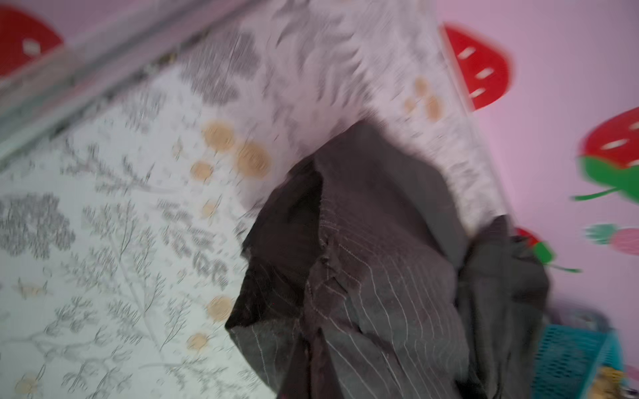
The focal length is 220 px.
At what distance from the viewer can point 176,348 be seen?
23.3cm

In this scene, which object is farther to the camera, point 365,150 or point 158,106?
point 365,150

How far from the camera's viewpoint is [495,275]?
0.408 meters

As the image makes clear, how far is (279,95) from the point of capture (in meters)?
0.257

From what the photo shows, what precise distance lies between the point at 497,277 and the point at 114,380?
56.9 cm

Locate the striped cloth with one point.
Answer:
[380, 276]

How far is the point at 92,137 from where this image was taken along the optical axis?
0.638 ft

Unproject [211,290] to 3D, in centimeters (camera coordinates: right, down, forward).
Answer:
(-10.7, 8.2, 24.2)

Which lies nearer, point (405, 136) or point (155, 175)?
point (155, 175)

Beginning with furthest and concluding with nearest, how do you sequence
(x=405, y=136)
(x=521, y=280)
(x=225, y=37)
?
(x=521, y=280), (x=405, y=136), (x=225, y=37)

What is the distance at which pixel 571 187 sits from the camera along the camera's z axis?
1.287 ft

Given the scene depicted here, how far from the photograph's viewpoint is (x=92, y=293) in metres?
0.202

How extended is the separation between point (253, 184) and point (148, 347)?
18.5cm

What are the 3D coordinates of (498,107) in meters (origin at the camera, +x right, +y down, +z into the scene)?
(0.333, -0.169, 0.394)

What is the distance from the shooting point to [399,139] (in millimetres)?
334

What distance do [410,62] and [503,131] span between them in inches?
9.19

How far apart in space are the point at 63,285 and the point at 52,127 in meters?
0.126

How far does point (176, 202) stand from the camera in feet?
0.734
